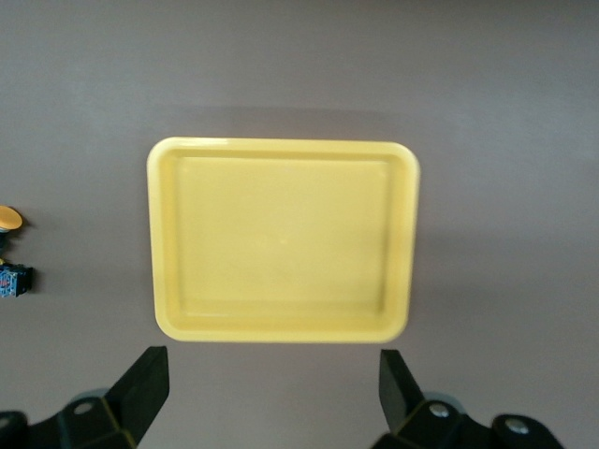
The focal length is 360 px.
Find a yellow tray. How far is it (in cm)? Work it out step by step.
Location: (284, 238)
Edges: (152, 239), (413, 241)
Span in pixels = sqrt((413 - 152)^2 + (241 - 239)^2) = 261 px
Physical span ≈ 33.4 cm
Distance from the camera = focal length * physical span / span in pixels = 360 * 33.4 / 261 = 46.1 cm
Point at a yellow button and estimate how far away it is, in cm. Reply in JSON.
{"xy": [11, 220], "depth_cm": 45.8}
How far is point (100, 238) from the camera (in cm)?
48.1
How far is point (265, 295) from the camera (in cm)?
49.9
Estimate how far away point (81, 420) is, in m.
0.100
